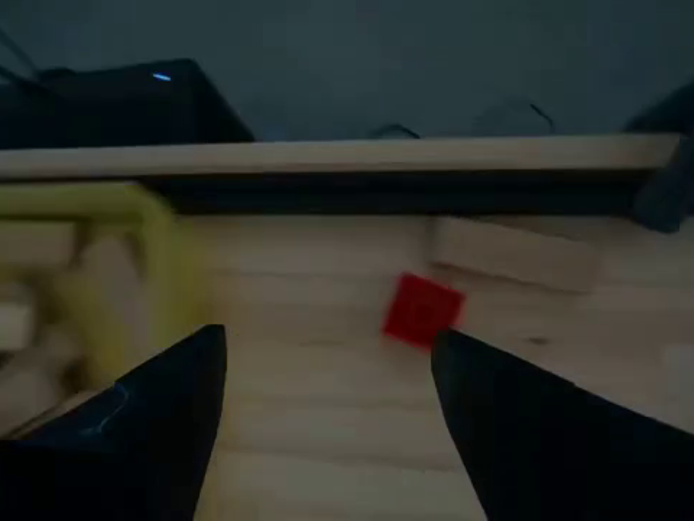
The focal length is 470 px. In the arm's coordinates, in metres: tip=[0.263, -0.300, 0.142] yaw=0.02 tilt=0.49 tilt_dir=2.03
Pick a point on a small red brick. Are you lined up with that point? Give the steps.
Small red brick: at (422, 307)
Where the gripper would land: (371, 319)
Offset right in the image ≈ 0.026 m
Offset up in the image ≈ 0.006 m
Image right, in the arm's axes = (cos(yaw), sin(yaw)) = (cos(0.02), sin(0.02)) = (1.000, 0.020)
Image up, in the arm's axes = (-sin(yaw), cos(yaw)) = (-0.020, 1.000)
Move = offset right × image right + offset up × image up = 0.026 × (1.000, 0.020) + 0.006 × (-0.020, 1.000) = (0.026, 0.007) m
Goal = tip + move = (0.263, -0.300) + (0.026, 0.007) = (0.289, -0.293) m
Length of the move = √(0.026² + 0.007²) = 0.027 m
Lined up (within 0.02 m)? 0.027 ≥ 0.02, so no
